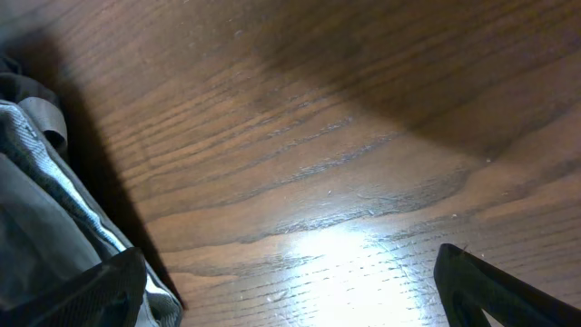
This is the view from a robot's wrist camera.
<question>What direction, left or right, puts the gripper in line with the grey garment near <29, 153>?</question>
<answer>left</answer>
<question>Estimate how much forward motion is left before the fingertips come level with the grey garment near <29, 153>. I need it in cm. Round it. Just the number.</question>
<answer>9</answer>
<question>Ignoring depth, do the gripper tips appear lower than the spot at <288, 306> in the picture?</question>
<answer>no</answer>
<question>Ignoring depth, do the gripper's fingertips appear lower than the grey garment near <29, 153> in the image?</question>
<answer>yes</answer>
